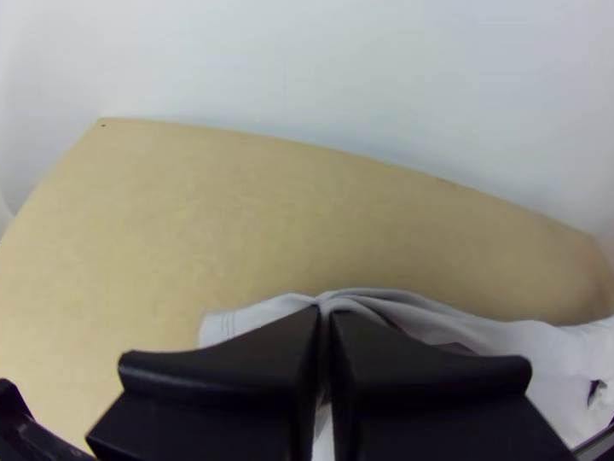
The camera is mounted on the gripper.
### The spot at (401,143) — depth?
448 mm.

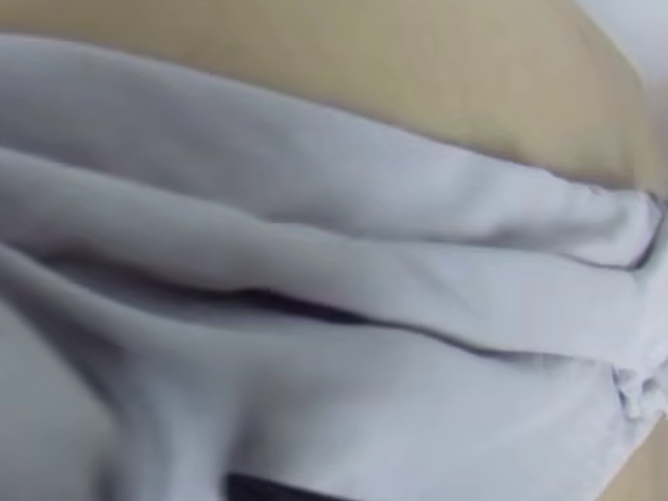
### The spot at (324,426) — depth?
162 mm.

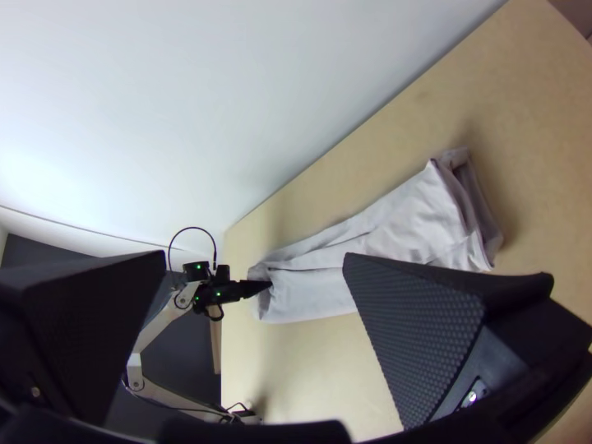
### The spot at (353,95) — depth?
518 mm.

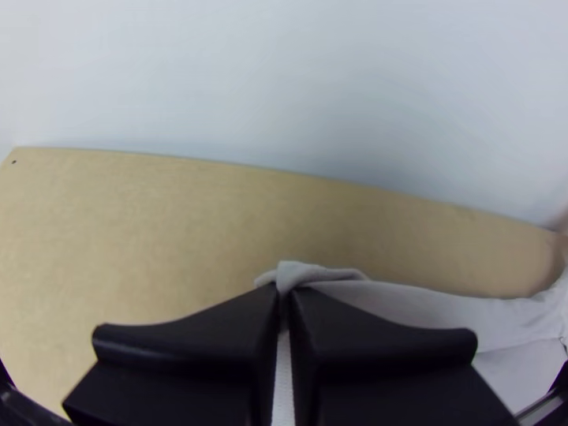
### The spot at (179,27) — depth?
166 mm.

